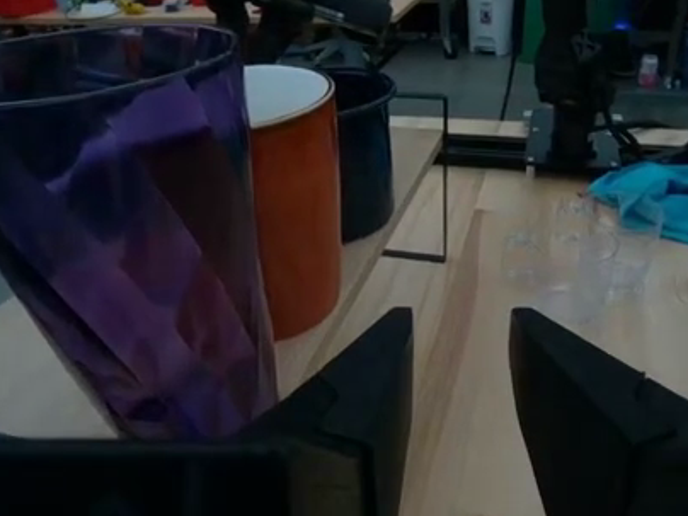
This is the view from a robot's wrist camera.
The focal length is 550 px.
Input: What's the forward offset of the tumbler from the fingertips along the tool axis?
[A] 50 mm
[B] 33 mm
Output: [A] 50 mm
Input: From the hand camera, give the tumbler's vertical offset from the gripper centerline. (in millimetres)
Output: Up by 8 mm.
Input: By how much, and which way, is the tumbler off to the side of the gripper?
[A] left by 98 mm
[B] right by 98 mm
Output: [A] left by 98 mm
